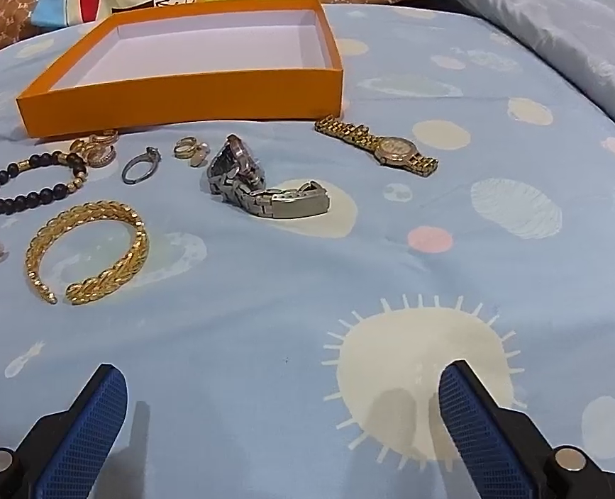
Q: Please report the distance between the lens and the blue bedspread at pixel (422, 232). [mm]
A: 186 millimetres
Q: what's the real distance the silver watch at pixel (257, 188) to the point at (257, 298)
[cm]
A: 6.3 centimetres
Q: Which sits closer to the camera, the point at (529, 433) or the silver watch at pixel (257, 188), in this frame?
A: The point at (529, 433)
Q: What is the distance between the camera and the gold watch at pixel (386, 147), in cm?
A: 22.8 centimetres
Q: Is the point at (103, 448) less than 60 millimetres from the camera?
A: No
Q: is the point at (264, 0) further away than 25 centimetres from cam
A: Yes
